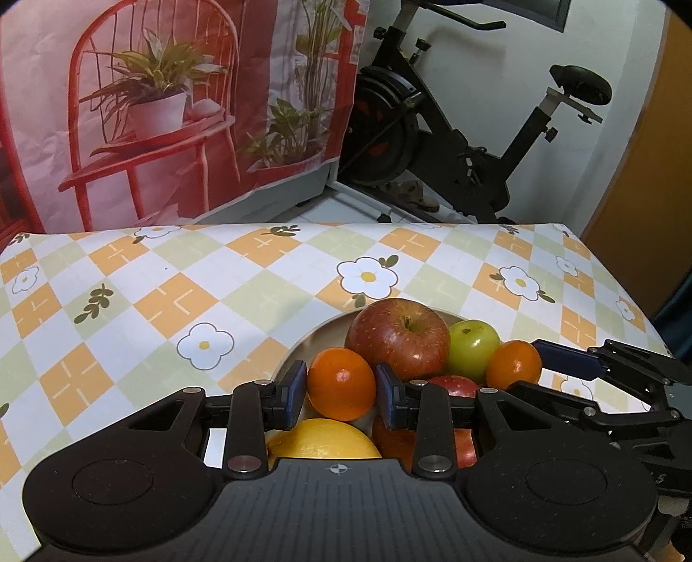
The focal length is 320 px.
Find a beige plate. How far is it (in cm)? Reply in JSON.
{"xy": [330, 334], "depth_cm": 21.7}
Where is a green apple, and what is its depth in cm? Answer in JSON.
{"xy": [474, 338], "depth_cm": 20.1}
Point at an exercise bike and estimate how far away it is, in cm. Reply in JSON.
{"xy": [385, 143], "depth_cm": 112.7}
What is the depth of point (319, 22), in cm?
68.2
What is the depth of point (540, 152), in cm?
102.2
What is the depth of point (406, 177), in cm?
122.5
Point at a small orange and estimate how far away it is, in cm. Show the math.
Position in the image: (342, 389)
Endpoints: (341, 348), (341, 421)
Span in the image = 421 - 348 = 73 px
True span ≈ 3.5 cm
Distance = focal length · true span / span in the image = 320 · 3.5 / 73 = 15.3 cm
